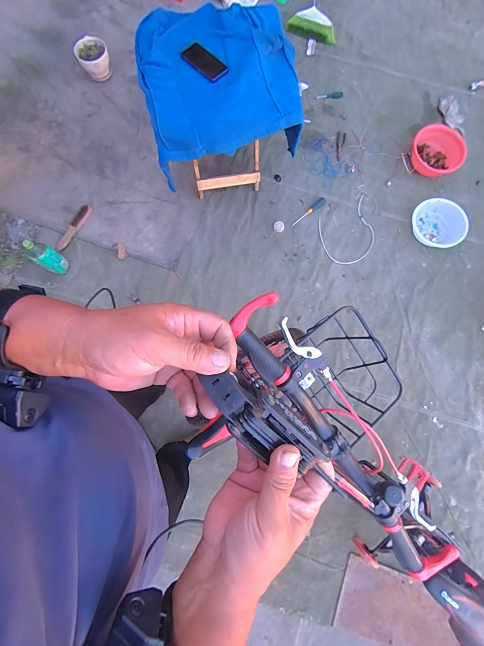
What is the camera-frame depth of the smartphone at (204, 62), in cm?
91.6
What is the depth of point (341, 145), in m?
1.37
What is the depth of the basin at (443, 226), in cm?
128.9
